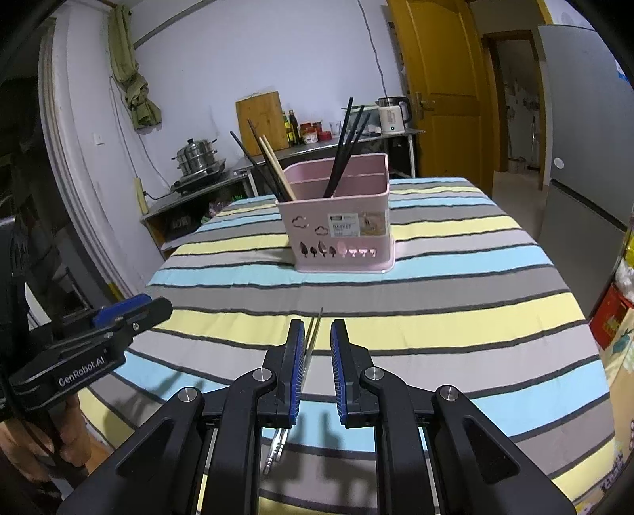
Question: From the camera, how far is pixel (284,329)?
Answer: 27.6 centimetres

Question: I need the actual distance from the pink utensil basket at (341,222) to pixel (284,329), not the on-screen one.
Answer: 14.6 centimetres

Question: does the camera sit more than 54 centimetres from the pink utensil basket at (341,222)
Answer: no

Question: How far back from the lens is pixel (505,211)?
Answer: 164.5 centimetres

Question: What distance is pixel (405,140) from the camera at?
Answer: 141.6 centimetres

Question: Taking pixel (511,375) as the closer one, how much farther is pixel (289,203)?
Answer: 14.4 centimetres

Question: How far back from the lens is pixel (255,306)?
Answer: 31.9 centimetres

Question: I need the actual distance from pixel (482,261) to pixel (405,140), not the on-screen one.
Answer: 146.5 centimetres

